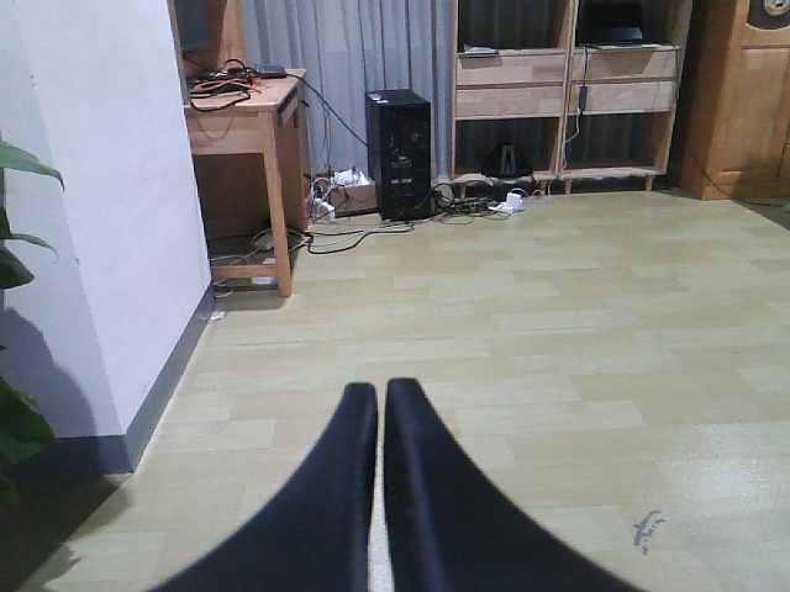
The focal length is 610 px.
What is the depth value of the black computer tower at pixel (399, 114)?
2865 millimeters

